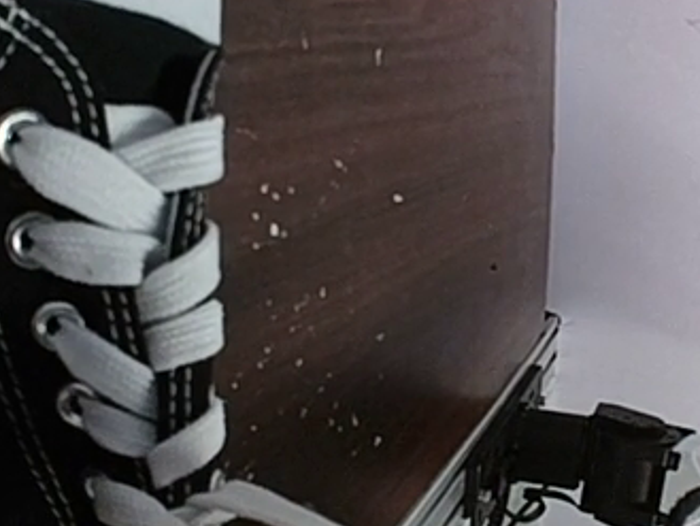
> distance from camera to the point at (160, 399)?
I'd estimate 12.2cm.
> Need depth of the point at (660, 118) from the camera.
The depth is 64.6cm.
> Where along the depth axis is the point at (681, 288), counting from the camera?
It's roughly 67.6cm from the lens.
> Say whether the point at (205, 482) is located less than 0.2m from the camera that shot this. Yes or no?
yes
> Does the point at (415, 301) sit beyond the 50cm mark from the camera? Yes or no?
no
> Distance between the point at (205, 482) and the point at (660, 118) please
About 64.0cm.
